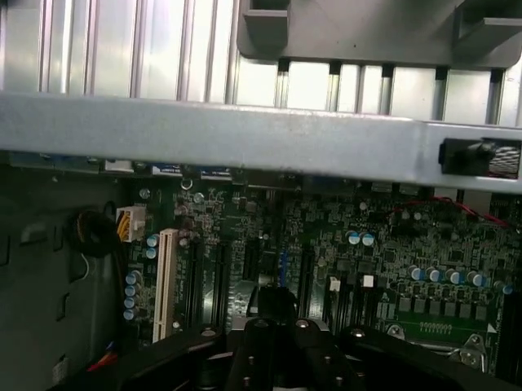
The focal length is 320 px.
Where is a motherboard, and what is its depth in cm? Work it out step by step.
Location: (387, 257)
Edges: (129, 254), (515, 284)
Size in pixels = √((515 - 129)² + (284 - 254)²) = 387 px
Real size ≈ 27.9 cm
Depth = focal length × real size / size in pixels = 320 × 27.9 / 387 = 23.1 cm
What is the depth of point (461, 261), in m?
0.224
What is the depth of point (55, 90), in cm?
26.6
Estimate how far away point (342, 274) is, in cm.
22.9
